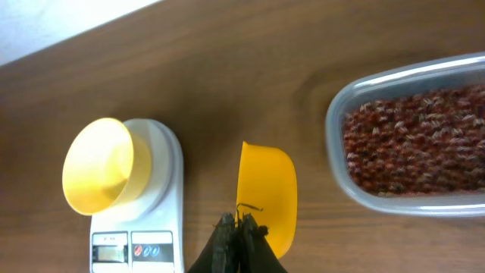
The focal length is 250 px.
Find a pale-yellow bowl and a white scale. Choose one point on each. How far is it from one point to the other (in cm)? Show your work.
Pale-yellow bowl: at (107, 171), depth ≈ 35.0 cm
White scale: at (135, 234), depth ≈ 32.8 cm
Difference in the image plane ≈ 9.6 cm
Depth difference = 35.0 - 32.8 = 2.2 cm
Total distance = √(difference in the image plane² + depth difference²) = √(9.6² + 2.2²) = 9.8 cm
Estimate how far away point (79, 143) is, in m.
0.33
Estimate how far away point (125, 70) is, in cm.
46.5
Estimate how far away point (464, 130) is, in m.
0.21
